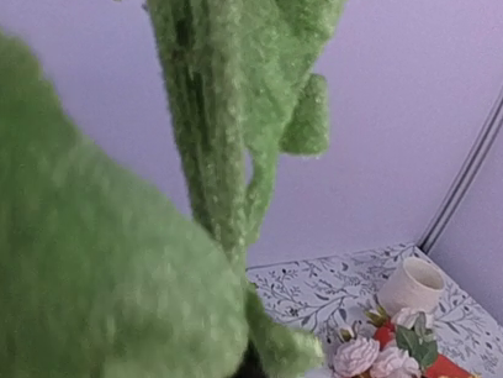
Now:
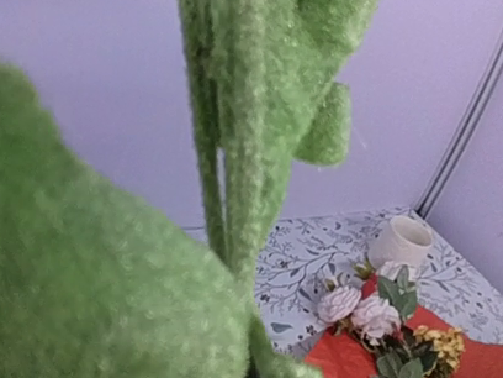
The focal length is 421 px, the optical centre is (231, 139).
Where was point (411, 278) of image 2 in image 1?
[428, 325]
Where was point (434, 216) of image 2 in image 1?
[437, 251]
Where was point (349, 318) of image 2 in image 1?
[368, 371]
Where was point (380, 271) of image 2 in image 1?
[396, 318]
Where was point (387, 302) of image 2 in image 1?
[407, 353]
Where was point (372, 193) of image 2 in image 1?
[379, 231]
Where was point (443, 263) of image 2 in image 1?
[450, 303]
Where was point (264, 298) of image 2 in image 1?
hidden
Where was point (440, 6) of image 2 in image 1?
[459, 39]
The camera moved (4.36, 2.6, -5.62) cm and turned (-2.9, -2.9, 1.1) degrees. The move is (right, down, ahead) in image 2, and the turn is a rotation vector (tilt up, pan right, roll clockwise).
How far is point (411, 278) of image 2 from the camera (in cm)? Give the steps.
In image 1: (428, 325)
Lens distortion: too large to triangulate
Depth by eye ≈ 58.9 cm
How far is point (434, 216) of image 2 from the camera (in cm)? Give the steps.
In image 1: (437, 251)
Lens distortion: too large to triangulate
Depth by eye ≈ 96.0 cm
